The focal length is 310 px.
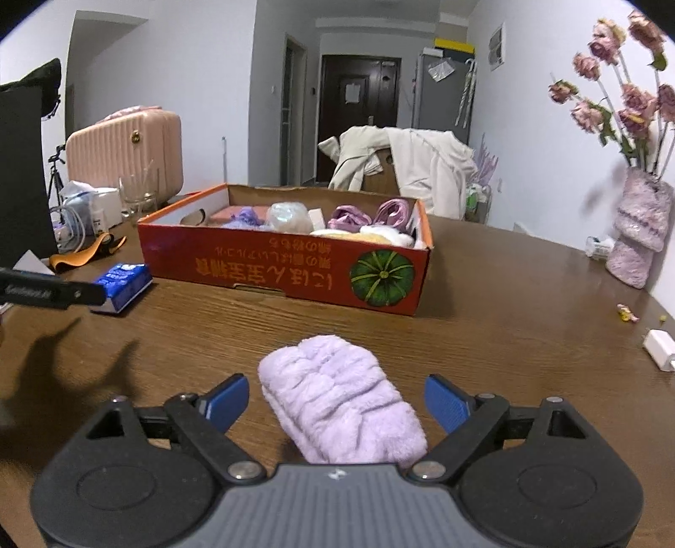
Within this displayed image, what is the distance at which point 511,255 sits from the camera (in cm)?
47.8

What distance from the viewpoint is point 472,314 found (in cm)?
30.8

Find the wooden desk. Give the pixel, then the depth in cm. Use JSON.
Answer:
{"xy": [506, 303], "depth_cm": 33.3}

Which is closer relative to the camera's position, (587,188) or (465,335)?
(465,335)

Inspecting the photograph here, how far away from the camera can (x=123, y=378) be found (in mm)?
199

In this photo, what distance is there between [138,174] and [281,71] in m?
3.124

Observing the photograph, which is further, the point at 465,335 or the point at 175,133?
the point at 175,133

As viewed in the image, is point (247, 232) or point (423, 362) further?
point (247, 232)

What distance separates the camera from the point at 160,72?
2.114 m

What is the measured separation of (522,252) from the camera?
497mm

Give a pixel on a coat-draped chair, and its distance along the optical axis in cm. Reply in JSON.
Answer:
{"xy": [404, 168], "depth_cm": 104.6}

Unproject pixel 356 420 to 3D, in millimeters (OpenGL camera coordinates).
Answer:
(9, -57, -149)

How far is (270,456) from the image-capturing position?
0.164 meters

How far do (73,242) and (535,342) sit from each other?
76.6 centimetres

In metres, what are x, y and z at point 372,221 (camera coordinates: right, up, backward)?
(0.051, 0.128, -0.465)

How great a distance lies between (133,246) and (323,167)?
4639mm

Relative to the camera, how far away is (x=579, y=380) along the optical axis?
222 mm

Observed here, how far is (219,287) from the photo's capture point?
1.062 feet

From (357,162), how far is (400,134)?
201 millimetres
